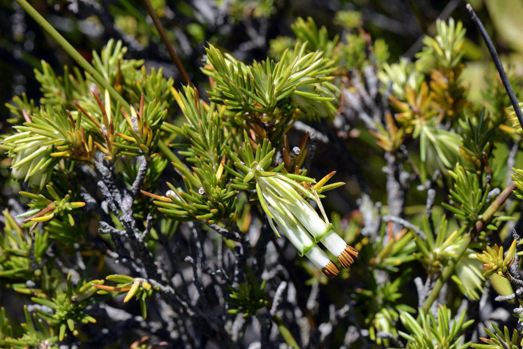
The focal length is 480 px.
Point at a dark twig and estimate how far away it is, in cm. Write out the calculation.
Position in the image: (404, 224)
Endpoints: (384, 216), (424, 234)
Apparent size = √((424 - 384)² + (234 - 216)²) = 44 px
Real size ≈ 1.2 cm
Distance from the camera = focal length · real size / apparent size = 480 · 1.2 / 44 = 13.1 cm
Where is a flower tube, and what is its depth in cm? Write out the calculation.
Position in the image: (317, 224)
Endpoints: (274, 177), (351, 263)
Apparent size = √((351 - 274)² + (263 - 177)²) = 115 px
Real size ≈ 2.5 cm
Distance from the camera = focal length · real size / apparent size = 480 · 2.5 / 115 = 10.4 cm
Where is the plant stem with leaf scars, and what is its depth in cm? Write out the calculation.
Position in the image: (466, 245)
Endpoints: (418, 316), (512, 182)
Apparent size = √((512 - 418)² + (316 - 182)²) = 164 px
Real size ≈ 4.1 cm
Distance from the camera = focal length · real size / apparent size = 480 · 4.1 / 164 = 12.0 cm
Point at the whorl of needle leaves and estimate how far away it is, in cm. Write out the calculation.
Position in the image: (274, 88)
Endpoints: (204, 71), (339, 92)
Apparent size = √((339 - 204)² + (92 - 71)²) = 137 px
Real size ≈ 3.1 cm
Distance from the camera = focal length · real size / apparent size = 480 · 3.1 / 137 = 10.9 cm
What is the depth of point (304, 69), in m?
0.112
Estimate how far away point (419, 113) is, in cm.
14.6
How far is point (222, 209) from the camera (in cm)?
10.9
